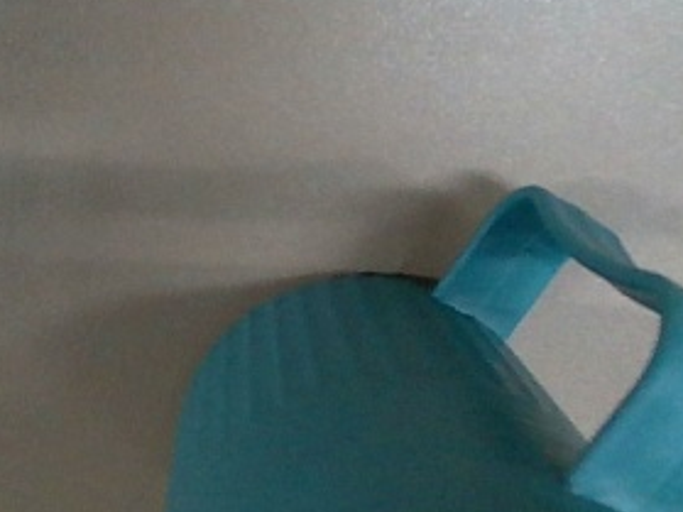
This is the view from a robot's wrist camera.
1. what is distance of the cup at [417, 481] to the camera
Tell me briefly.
Along the camera's viewing axis, the cup at [417, 481] is 10.8cm out.
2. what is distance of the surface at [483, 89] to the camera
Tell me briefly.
Along the camera's viewing axis, the surface at [483, 89] is 18.6cm out.
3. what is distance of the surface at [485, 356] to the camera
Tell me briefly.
Along the camera's viewing axis, the surface at [485, 356] is 15.6cm out.
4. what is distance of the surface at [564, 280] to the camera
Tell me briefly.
Along the camera's viewing axis, the surface at [564, 280] is 19.9cm out.
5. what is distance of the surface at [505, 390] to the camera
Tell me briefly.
Along the camera's viewing axis, the surface at [505, 390] is 14.2cm out.
